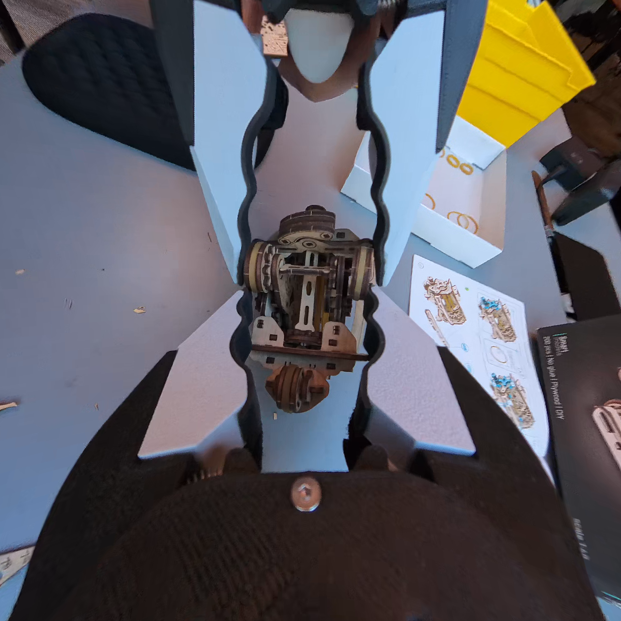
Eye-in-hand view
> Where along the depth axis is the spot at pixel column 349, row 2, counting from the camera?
8.9 centimeters
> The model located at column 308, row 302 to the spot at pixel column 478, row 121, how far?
41.5 centimeters
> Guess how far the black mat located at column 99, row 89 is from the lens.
19.9 centimeters
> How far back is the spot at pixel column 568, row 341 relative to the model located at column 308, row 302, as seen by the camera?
9.8 centimeters
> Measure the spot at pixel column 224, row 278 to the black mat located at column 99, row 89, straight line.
17.2 centimeters
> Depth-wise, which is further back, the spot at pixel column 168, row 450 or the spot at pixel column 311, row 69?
the spot at pixel column 311, row 69
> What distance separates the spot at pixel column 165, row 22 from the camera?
8.5 centimeters
